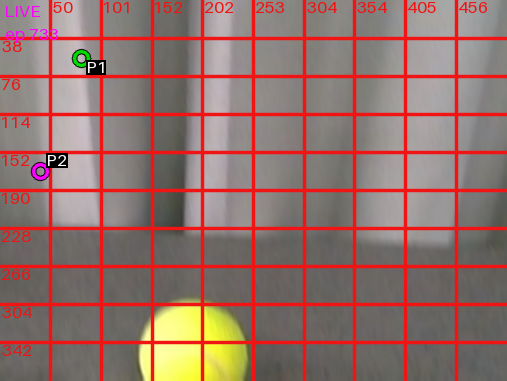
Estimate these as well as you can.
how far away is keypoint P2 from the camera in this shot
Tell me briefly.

The camera is 69.6 centimeters from keypoint P2.

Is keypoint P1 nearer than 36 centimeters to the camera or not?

no

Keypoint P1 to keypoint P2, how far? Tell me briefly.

They're about 13.4 centimeters apart.

